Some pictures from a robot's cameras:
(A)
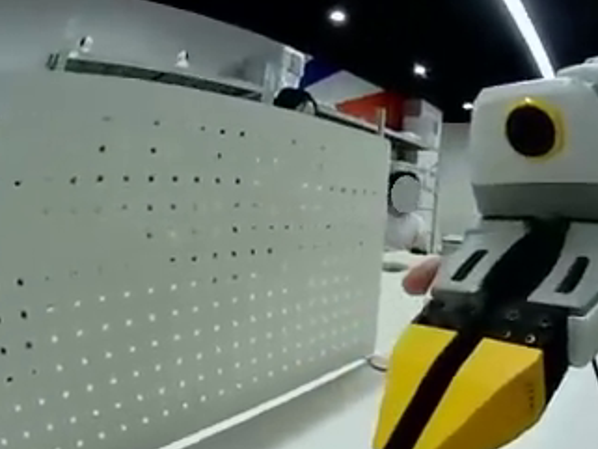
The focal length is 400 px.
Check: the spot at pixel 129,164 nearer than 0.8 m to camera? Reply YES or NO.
YES
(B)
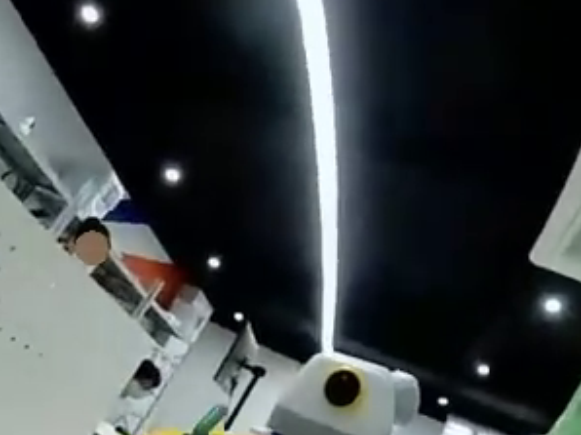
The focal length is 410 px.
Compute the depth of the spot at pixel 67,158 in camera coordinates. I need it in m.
Roughly 3.116 m
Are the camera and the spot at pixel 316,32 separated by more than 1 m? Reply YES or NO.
YES
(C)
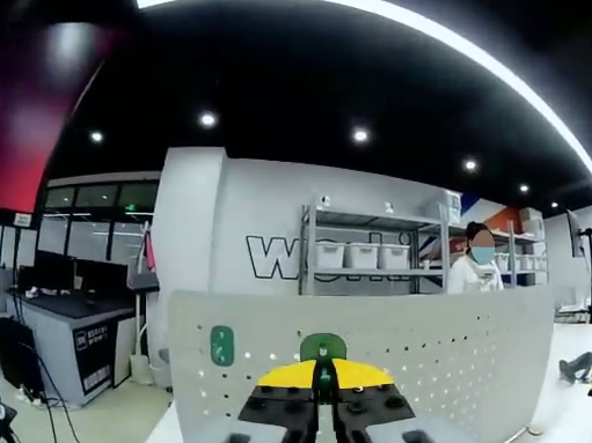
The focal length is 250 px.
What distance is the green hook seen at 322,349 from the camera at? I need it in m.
Roughly 0.113 m
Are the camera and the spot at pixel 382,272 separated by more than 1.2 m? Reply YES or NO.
YES
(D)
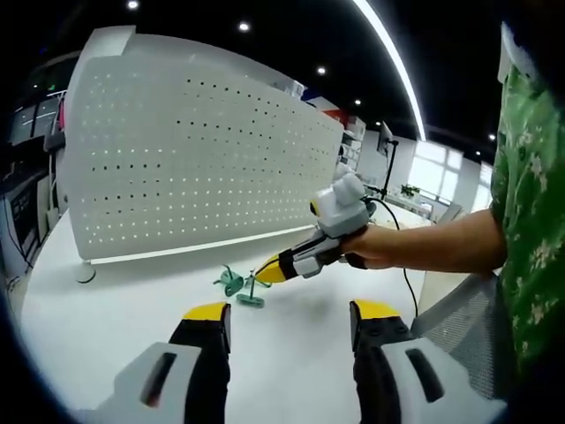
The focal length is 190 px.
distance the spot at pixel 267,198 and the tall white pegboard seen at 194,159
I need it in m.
Roughly 0.209 m
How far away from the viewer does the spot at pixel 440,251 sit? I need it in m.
Roughly 0.182 m
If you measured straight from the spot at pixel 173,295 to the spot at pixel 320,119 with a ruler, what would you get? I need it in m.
Roughly 0.535 m
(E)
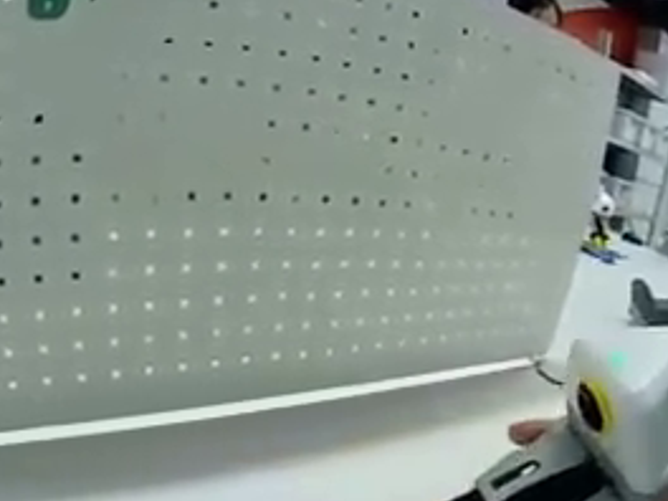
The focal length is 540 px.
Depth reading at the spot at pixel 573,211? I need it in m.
Roughly 0.553 m
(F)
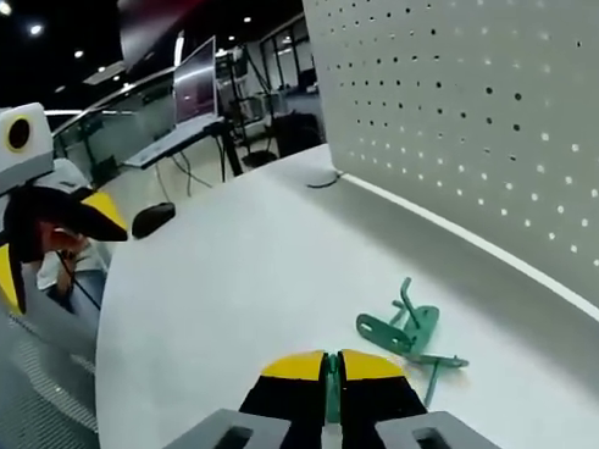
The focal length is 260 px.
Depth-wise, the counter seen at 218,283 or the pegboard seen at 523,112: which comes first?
The pegboard
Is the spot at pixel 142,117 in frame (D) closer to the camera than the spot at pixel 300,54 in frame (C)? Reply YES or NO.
YES
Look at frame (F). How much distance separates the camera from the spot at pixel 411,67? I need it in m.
Roughly 0.198 m
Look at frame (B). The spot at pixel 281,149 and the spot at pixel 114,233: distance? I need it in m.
Roughly 2.019 m
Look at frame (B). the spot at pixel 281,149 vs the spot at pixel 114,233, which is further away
The spot at pixel 114,233
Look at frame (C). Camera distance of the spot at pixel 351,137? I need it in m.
Roughly 2.830 m
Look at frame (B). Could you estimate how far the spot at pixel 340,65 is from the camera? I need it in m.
Roughly 2.428 m
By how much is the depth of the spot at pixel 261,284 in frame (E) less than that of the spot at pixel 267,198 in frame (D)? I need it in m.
0.064 m
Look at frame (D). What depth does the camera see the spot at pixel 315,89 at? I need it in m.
Roughly 3.445 m
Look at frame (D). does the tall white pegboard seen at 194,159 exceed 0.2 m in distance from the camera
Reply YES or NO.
YES
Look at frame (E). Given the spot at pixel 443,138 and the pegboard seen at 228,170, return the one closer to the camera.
The pegboard seen at 228,170
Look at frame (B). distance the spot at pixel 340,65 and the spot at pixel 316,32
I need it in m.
Roughly 0.796 m
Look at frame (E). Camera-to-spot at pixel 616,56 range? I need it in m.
Roughly 4.144 m
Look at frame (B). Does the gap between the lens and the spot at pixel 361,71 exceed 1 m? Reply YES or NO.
YES
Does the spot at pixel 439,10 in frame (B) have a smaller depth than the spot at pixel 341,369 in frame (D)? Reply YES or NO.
NO
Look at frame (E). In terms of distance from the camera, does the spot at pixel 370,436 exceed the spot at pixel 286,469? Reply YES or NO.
YES
